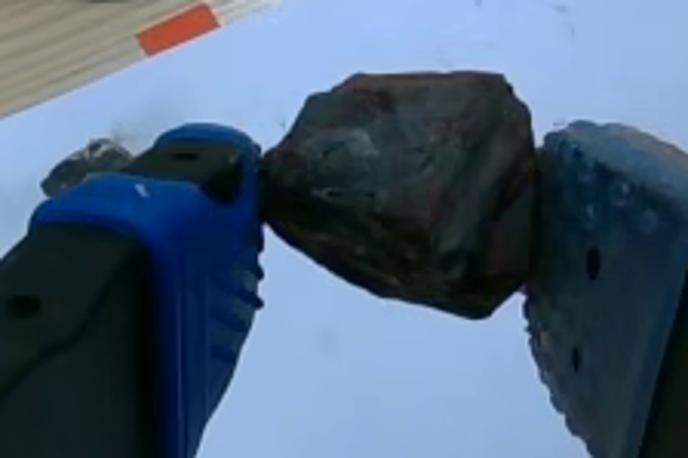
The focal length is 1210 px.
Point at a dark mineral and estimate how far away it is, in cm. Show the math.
Position in the image: (400, 173)
Edges: (262, 193), (532, 193)
Span in pixels = 532 − 262 = 270 px
Real span ≈ 3.1 cm
Depth = focal length × real span / span in pixels = 1210 × 3.1 / 270 = 13.9 cm
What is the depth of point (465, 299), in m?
0.135
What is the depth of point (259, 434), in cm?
27.3
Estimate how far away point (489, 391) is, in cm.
27.6
